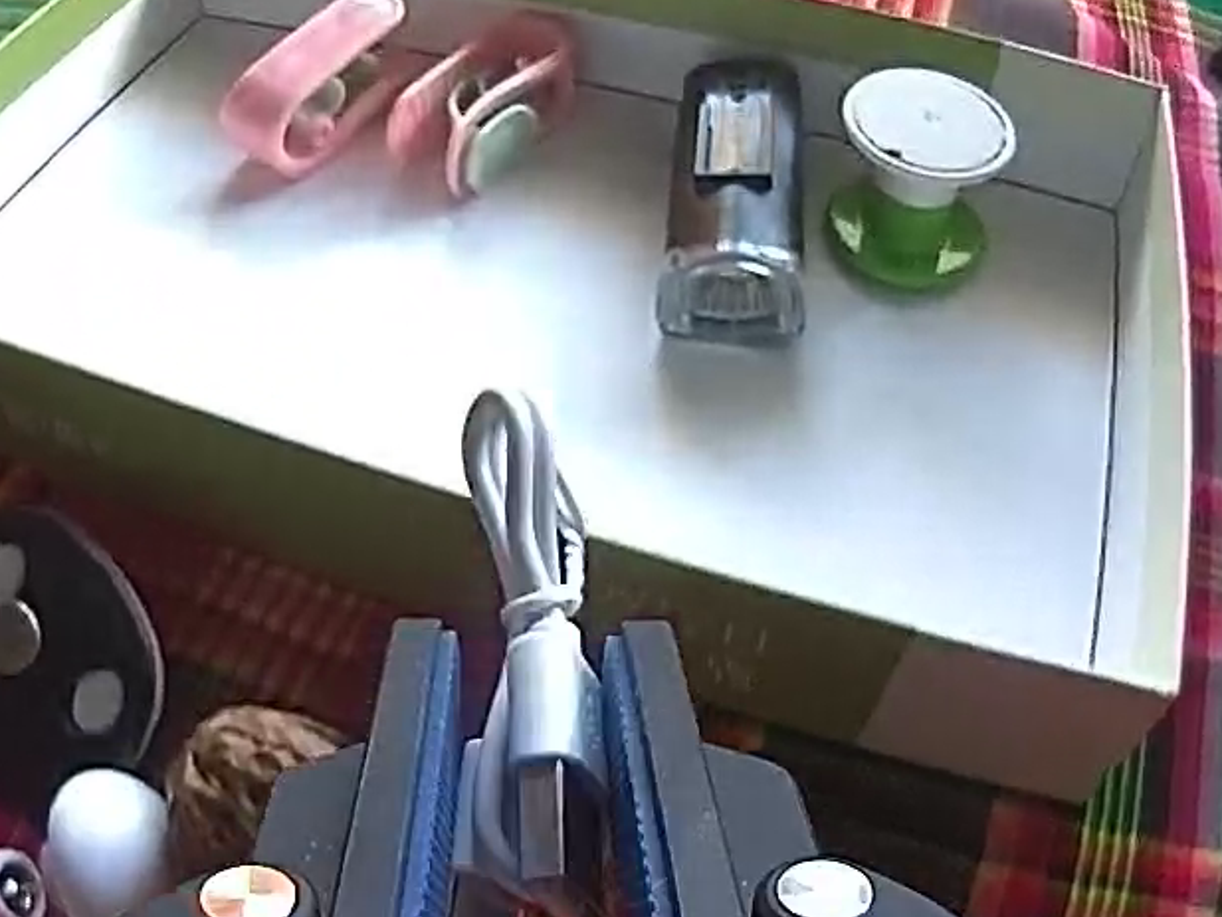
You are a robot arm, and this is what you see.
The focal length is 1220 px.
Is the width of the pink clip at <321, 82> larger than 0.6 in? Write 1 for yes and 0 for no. 1
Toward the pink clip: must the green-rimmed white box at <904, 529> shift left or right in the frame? left
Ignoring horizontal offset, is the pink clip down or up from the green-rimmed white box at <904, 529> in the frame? up
